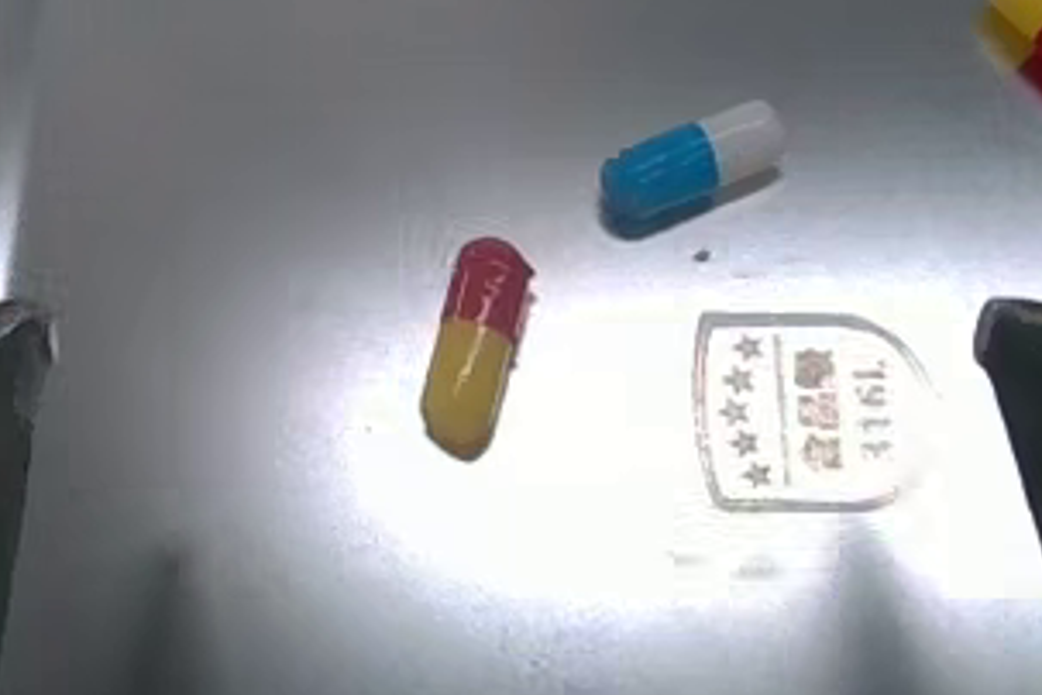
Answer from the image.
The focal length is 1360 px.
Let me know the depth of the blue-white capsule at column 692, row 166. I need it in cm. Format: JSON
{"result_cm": 13.4}
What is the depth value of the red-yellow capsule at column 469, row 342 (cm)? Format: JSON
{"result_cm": 13.3}
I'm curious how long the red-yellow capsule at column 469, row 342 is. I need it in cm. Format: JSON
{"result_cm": 2.2}
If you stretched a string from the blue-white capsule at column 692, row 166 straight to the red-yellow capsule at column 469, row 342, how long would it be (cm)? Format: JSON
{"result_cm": 2.8}
